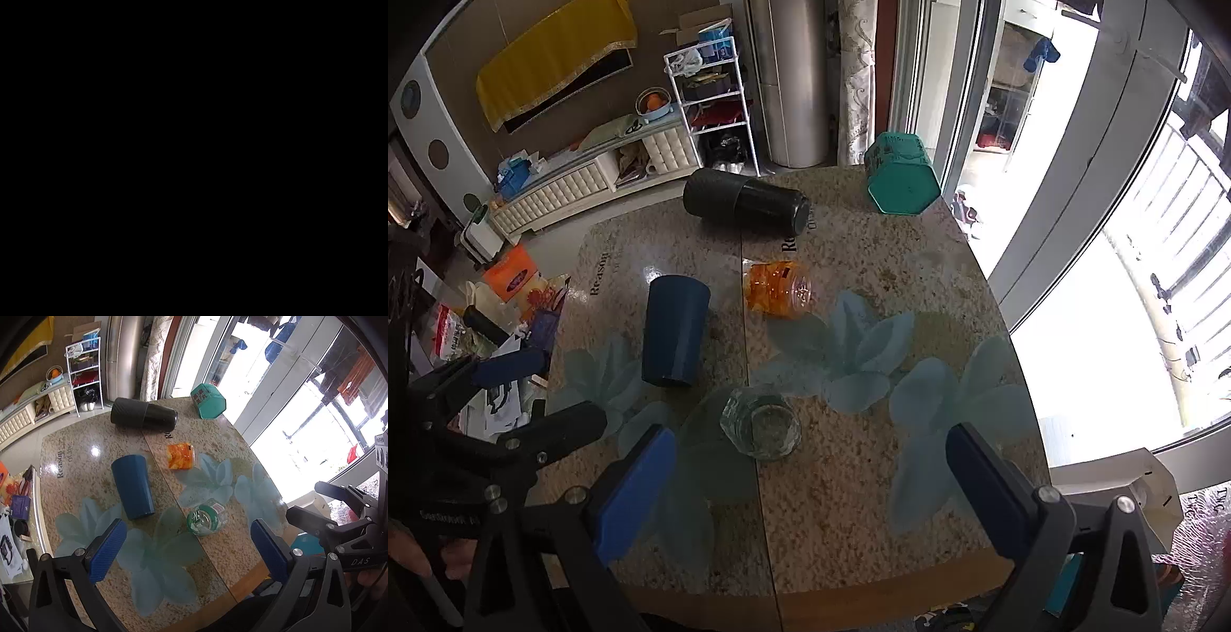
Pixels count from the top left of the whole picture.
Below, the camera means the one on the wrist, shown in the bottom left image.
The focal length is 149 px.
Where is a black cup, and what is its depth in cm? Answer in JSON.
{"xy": [143, 415], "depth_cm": 34.4}
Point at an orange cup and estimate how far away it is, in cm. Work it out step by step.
Location: (180, 456)
Endpoints: (167, 456), (194, 456)
Size in the image = 194 - 167 = 27 px
Physical size ≈ 6.0 cm
Distance = focal length * physical size / size in the image = 149 * 6.0 / 27 = 33.1 cm
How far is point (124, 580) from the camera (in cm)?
22.4
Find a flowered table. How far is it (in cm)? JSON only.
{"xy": [218, 559], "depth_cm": 29.7}
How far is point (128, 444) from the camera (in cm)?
36.6
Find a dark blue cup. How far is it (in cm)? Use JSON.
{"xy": [133, 486], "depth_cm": 25.8}
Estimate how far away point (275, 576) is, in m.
0.07
